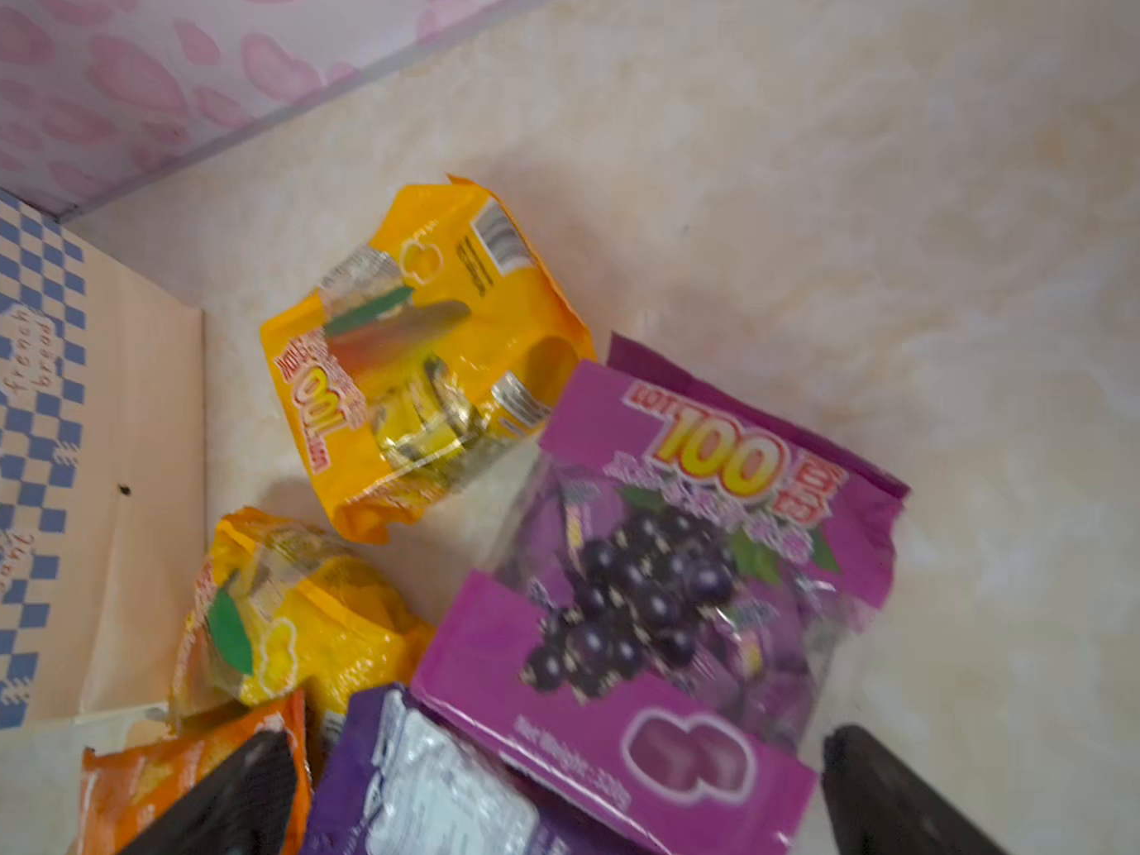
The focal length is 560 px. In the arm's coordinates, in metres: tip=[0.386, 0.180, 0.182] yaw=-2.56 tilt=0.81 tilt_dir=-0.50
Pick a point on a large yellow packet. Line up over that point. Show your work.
Large yellow packet: pixel (422, 361)
Where the gripper would land: (680, 676)
Offset right in the image: about -0.117 m
Offset up in the image: about 0.125 m
Image right, in the arm's axes = (cos(yaw), sin(yaw)) = (cos(-2.56), sin(-2.56)) = (-0.836, -0.549)
Image up, in the arm's axes = (-sin(yaw), cos(yaw)) = (0.549, -0.836)
Move = offset right * image right + offset up * image up = -0.117 * (-0.836, -0.549) + 0.125 * (0.549, -0.836) = (0.166, -0.040) m
New position = tip + move = (0.386, 0.180) + (0.166, -0.040) = (0.552, 0.140) m
Length of the move = sqrt(0.166^2 + (-0.040)^2) = 0.171 m
Lined up already (within 0.02 m)? 0.171 >= 0.02, so no
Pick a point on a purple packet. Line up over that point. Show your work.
Purple packet: pixel (693, 557)
Where the gripper would land: (680, 676)
Offset right in the image: about 0.006 m
Offset up in the image: about 0.036 m
Image right, in the arm's axes = (cos(yaw), sin(yaw)) = (cos(-2.56), sin(-2.56)) = (-0.836, -0.549)
Image up, in the arm's axes = (-sin(yaw), cos(yaw)) = (0.549, -0.836)
Move = offset right * image right + offset up * image up = 0.006 * (-0.836, -0.549) + 0.036 * (0.549, -0.836) = (0.015, -0.033) m
New position = tip + move = (0.386, 0.180) + (0.015, -0.033) = (0.401, 0.147) m
Length of the move = sqrt(0.015^2 + (-0.033)^2) = 0.036 m
Lined up already (within 0.02 m)? 0.036 >= 0.02, so no
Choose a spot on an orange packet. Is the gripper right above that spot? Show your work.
Orange packet: pixel (136, 781)
Where the gripper would land: (680, 676)
Offset right in the image: about -0.240 m
Offset up in the image: about -0.052 m
Image right, in the arm's axes = (cos(yaw), sin(yaw)) = (cos(-2.56), sin(-2.56)) = (-0.836, -0.549)
Image up, in the arm's axes = (-sin(yaw), cos(yaw)) = (0.549, -0.836)
Move = offset right * image right + offset up * image up = -0.240 * (-0.836, -0.549) + (-0.052) * (0.549, -0.836) = (0.172, 0.175) m
New position = tip + move = (0.386, 0.180) + (0.172, 0.175) = (0.558, 0.355) m
Length of the move = sqrt(0.172^2 + 0.175^2) = 0.245 m
Lined up (within 0.02 m)? 0.245 >= 0.02, so no
